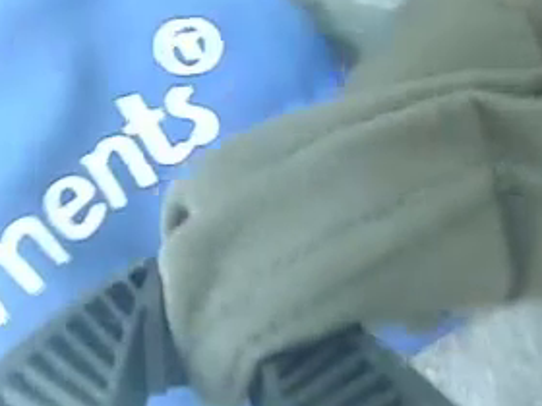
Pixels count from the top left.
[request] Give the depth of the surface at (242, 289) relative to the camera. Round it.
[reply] Roughly 11 centimetres from the viewpoint.
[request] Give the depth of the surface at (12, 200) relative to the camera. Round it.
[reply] Roughly 17 centimetres from the viewpoint.
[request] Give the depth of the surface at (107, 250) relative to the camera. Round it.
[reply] Roughly 18 centimetres from the viewpoint.
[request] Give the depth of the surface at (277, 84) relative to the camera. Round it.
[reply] Roughly 19 centimetres from the viewpoint.
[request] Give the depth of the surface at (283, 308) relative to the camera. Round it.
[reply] Roughly 11 centimetres from the viewpoint.
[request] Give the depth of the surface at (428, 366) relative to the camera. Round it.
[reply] Roughly 23 centimetres from the viewpoint.
